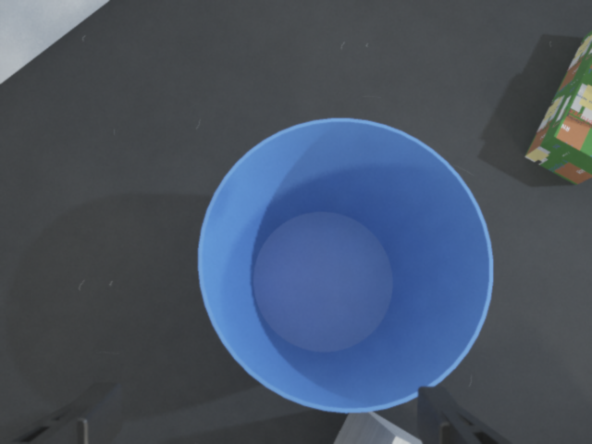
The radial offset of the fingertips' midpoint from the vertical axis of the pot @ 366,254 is 6.2 cm.
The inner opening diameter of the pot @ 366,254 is 11.8 cm.
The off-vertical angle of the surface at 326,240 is 90°.
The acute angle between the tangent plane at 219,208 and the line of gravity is 4°.
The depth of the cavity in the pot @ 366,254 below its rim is 9.2 cm.
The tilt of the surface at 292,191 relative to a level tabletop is 77°.
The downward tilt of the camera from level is 76°.
